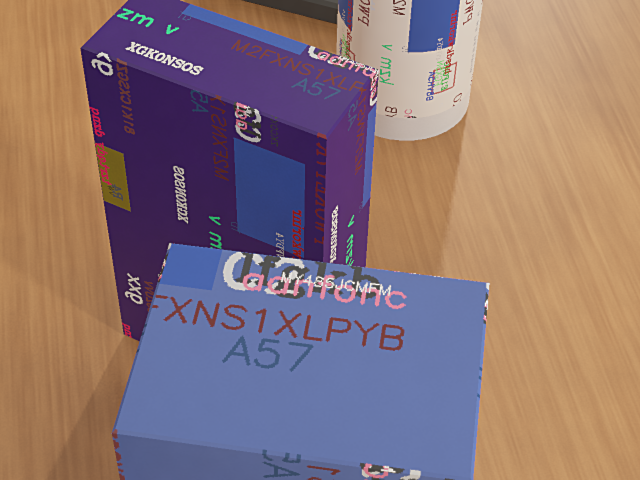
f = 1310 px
| closest to lens, the spot at column 132, row 326 or the box at column 224, row 143 | the box at column 224, row 143 |
| the spot at column 407, row 91 vs the spot at column 108, row 220 nearer camera | the spot at column 108, row 220 |
| the spot at column 531, row 146 vs the spot at column 337, row 253 closest | the spot at column 337, row 253 |
| depth to the spot at column 137, row 445 | 33.1 cm |
| the spot at column 33, row 396 camera depth | 54.2 cm |
| range the spot at column 33, row 396 to the spot at column 531, row 146 | 27.0 cm |
